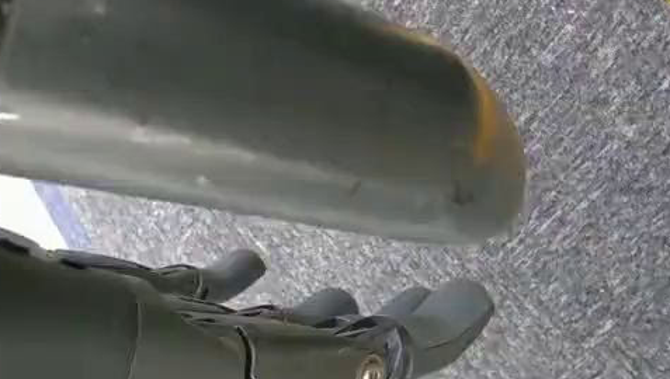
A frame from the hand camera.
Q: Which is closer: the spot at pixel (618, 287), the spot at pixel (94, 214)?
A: The spot at pixel (618, 287)
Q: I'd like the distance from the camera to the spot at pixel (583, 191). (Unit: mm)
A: Around 610 mm
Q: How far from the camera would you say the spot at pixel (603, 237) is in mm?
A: Around 610 mm
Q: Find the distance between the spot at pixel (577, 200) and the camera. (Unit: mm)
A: Around 616 mm
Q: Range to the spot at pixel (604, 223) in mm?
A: Around 605 mm
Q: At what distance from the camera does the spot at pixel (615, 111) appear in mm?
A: Around 569 mm
